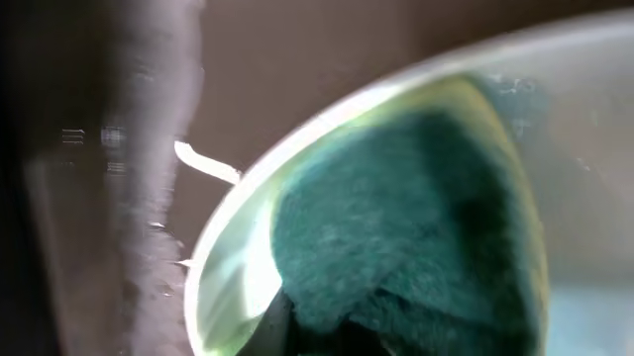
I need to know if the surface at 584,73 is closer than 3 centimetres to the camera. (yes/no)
No
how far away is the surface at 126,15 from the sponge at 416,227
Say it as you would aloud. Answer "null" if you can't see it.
Eight centimetres
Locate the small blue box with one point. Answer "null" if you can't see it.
null
